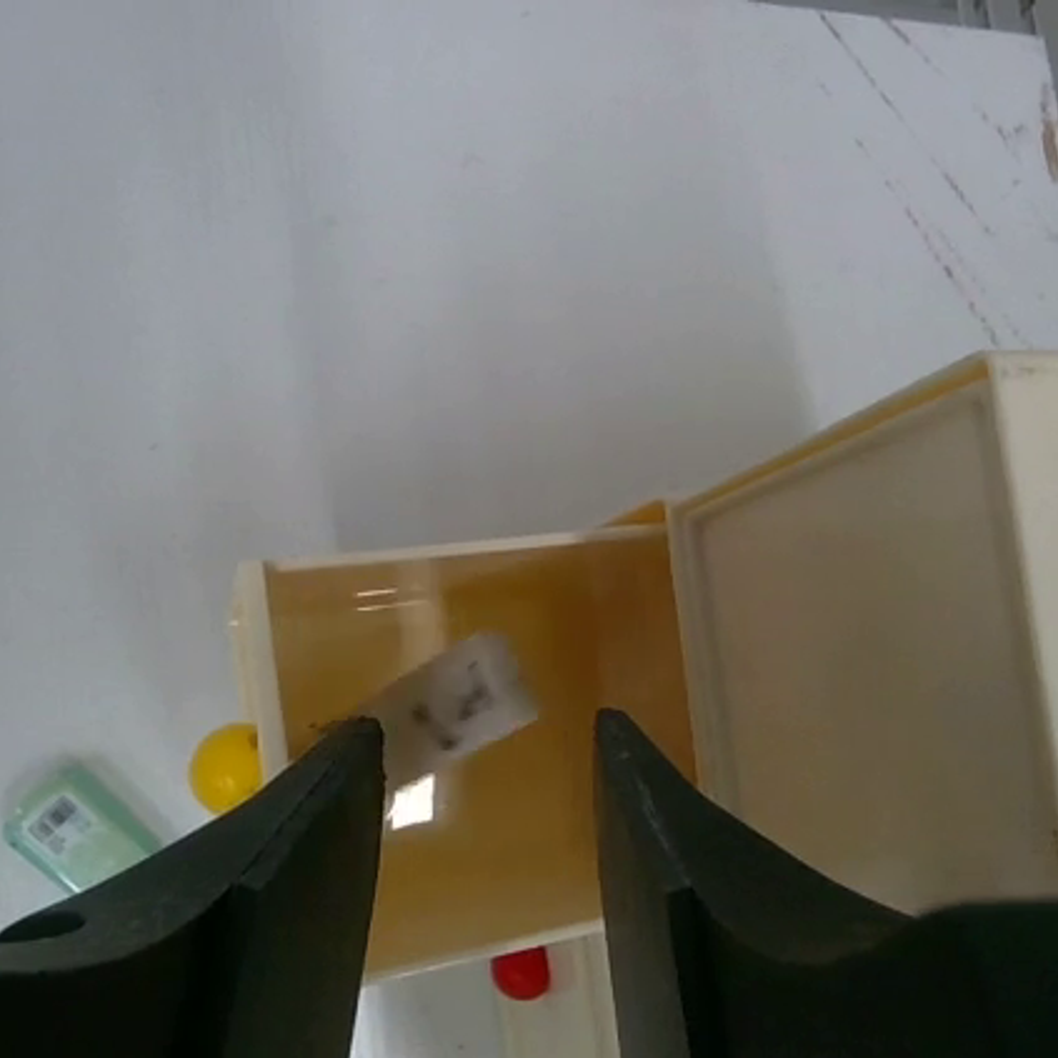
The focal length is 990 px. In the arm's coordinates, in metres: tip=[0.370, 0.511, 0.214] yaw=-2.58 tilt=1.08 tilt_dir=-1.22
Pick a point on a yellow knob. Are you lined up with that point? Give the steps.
Yellow knob: pixel (226, 764)
Spot straight below the gripper: (305, 755)
Gap right in the picture ~ -0.034 m
Gap up in the picture ~ -0.003 m
Picture right, in the arm's axes = (cos(yaw), sin(yaw)) = (cos(-2.58), sin(-2.58)) = (-0.846, -0.533)
Picture up, in the arm's axes = (-sin(yaw), cos(yaw)) = (0.533, -0.846)
Move = gap right * picture right + gap up * picture up = -0.034 * (-0.846, -0.533) + (-0.003) * (0.533, -0.846) = (0.027, 0.021) m
Goal = tip + move = (0.370, 0.511) + (0.027, 0.021) = (0.397, 0.532) m
Distance to move = sqrt(0.027**2 + 0.021**2) = 0.034 m
Lined up (within 0.02 m)? 0.034 >= 0.02, so no
